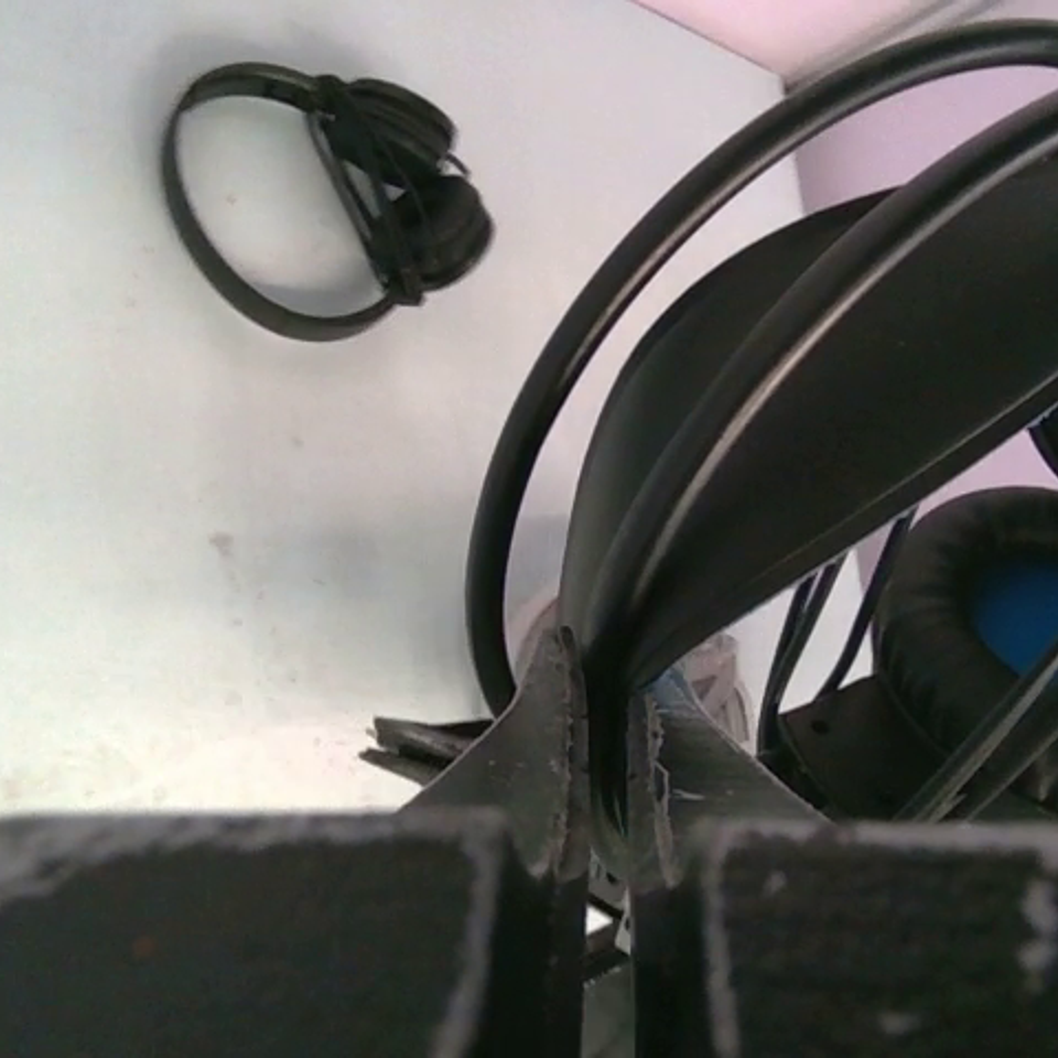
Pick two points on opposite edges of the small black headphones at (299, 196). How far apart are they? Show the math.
Actual size ≈ 16.4 cm
Edge pixels: (184, 242), (454, 135)
Size in the image = √((454 − 184)² + (242 − 135)²) = 290 px
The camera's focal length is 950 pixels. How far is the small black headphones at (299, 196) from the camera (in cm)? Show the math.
Depth = focal length × actual size / size in the image = 950 × 16.4 / 290 = 53.7 cm
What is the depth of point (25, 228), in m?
0.437
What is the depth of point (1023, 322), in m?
0.121
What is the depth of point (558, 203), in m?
0.691
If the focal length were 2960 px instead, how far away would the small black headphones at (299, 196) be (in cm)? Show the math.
Depth = focal length × actual size / size in the image = 2960 × 16.4 / 290 = 167.4 cm
